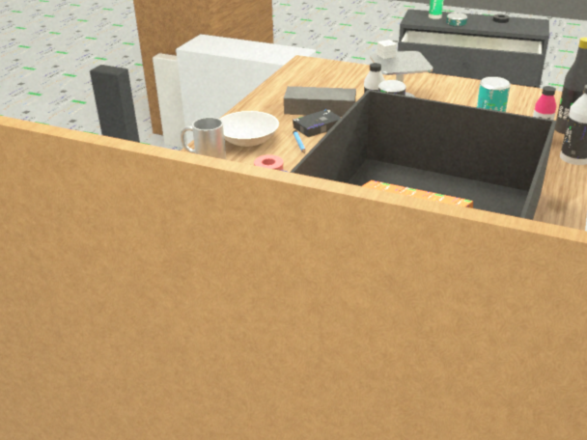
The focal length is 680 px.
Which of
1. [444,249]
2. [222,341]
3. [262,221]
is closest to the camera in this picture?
[444,249]

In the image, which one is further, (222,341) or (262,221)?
(222,341)

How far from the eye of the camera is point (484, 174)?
4.813ft

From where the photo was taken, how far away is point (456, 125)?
143.8 cm

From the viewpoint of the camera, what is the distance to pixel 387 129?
4.966ft

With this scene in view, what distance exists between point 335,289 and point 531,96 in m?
1.348

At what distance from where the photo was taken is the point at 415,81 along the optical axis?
1969 mm

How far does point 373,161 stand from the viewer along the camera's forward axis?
156.4 cm

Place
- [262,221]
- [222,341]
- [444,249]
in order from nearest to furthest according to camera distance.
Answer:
[444,249], [262,221], [222,341]

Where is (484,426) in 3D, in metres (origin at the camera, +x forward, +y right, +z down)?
(0.754, 0.213, 0.230)

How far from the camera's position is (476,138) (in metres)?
1.433

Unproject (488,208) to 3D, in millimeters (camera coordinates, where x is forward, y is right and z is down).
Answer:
(1387, 399, -23)

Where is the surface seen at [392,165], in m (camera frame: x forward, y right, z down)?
(1.547, 0.225, -0.124)

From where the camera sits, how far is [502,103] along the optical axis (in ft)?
5.471

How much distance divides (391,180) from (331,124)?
286mm

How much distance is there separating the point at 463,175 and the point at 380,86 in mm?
310

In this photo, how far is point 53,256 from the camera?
905 millimetres

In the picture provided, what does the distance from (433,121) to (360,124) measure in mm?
157

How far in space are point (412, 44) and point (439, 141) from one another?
1.353m

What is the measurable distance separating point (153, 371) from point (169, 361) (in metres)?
0.043

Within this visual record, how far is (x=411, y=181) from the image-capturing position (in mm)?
1484

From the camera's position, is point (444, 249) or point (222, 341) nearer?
point (444, 249)
